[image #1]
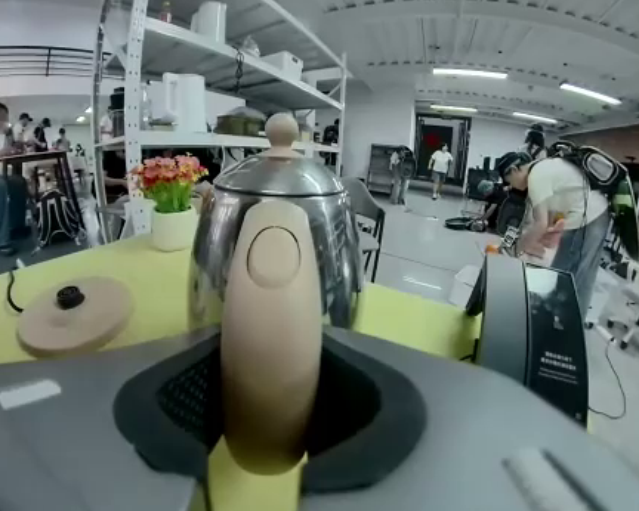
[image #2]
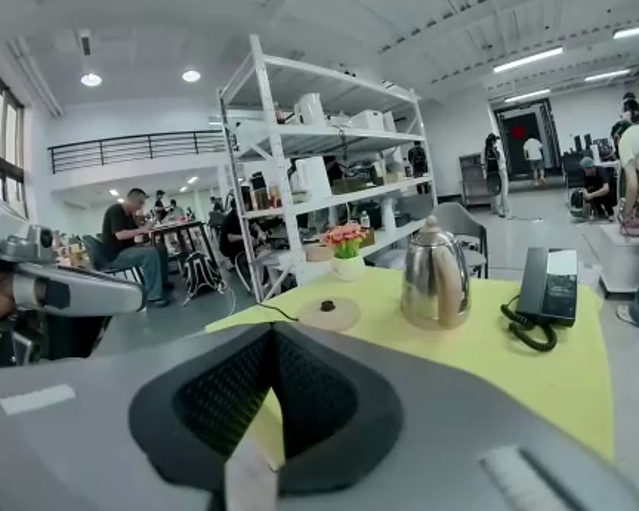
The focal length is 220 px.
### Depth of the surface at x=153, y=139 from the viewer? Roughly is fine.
approximately 4.8 meters

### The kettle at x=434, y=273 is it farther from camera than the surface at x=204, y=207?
no

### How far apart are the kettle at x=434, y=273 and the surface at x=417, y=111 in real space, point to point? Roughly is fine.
approximately 2.4 meters

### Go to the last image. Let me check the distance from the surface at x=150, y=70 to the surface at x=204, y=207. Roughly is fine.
approximately 4.3 meters

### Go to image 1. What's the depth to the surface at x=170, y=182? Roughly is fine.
approximately 0.3 meters

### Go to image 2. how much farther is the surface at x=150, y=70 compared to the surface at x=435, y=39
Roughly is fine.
approximately 1.3 meters

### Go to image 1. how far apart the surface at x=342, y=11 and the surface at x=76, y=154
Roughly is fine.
approximately 6.6 meters

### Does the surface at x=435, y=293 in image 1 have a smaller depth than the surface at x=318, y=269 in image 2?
no

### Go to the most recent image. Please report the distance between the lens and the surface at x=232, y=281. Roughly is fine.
approximately 2.4 meters

